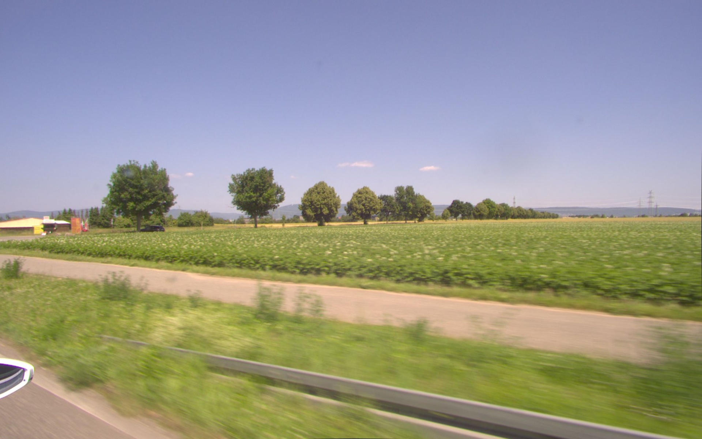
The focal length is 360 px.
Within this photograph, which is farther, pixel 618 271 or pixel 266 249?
pixel 266 249

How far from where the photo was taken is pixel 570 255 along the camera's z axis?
12.5 m

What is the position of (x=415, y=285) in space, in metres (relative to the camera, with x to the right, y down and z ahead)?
(1.73, 1.55, 9.76)

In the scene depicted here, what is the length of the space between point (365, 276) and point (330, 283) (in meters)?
1.59

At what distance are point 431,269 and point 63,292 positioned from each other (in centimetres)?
929

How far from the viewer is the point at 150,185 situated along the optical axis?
184 ft

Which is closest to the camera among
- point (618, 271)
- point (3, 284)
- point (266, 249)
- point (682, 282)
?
point (682, 282)

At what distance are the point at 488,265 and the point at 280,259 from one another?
287 inches

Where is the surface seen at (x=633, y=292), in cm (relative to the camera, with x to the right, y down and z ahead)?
(616, 140, 783)

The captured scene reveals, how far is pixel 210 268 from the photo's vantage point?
527 inches

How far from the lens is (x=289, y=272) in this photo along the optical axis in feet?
42.6

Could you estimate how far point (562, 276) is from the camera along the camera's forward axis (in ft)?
28.9

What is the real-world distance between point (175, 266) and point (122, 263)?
12.2 feet

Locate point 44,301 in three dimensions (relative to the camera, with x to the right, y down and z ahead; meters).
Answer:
(-5.87, 1.38, 6.85)

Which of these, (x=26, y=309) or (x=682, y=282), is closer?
(x=26, y=309)

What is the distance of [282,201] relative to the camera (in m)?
78.4

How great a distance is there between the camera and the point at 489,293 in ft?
26.0

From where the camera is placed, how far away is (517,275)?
9134mm

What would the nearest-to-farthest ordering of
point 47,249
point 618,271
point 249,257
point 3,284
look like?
point 3,284 → point 618,271 → point 249,257 → point 47,249

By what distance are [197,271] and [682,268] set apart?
14.5 m

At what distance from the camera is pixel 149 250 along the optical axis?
57.5 ft

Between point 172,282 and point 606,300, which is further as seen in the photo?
point 172,282

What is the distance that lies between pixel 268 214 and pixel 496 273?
7171cm
